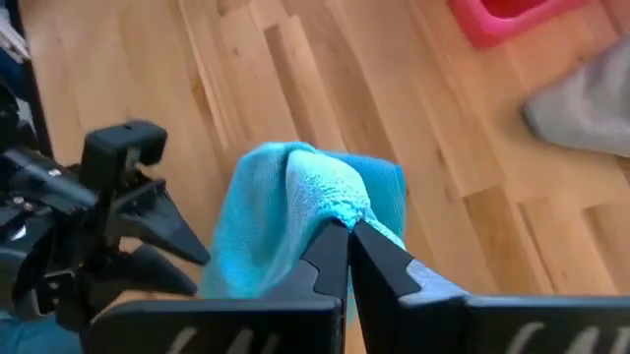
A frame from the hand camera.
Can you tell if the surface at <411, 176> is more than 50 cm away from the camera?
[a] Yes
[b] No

[b]

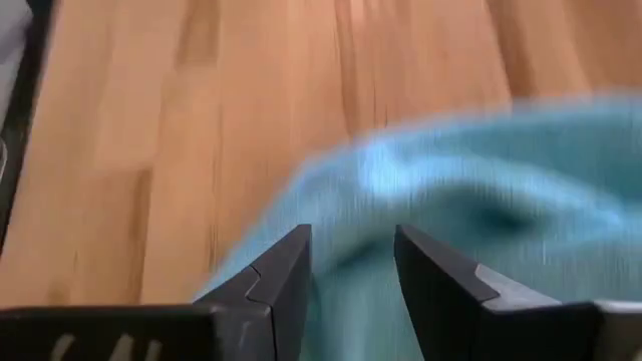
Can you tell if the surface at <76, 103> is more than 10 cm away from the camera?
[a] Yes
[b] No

[a]

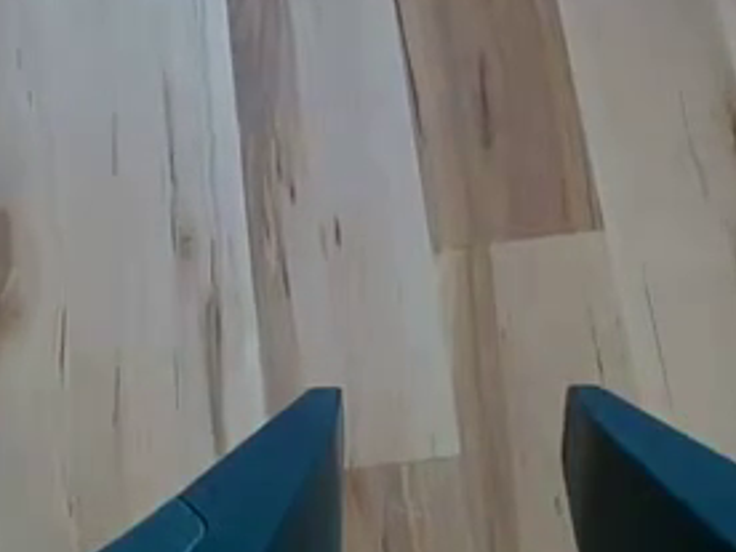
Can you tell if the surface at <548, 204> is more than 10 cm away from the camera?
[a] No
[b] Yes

[b]

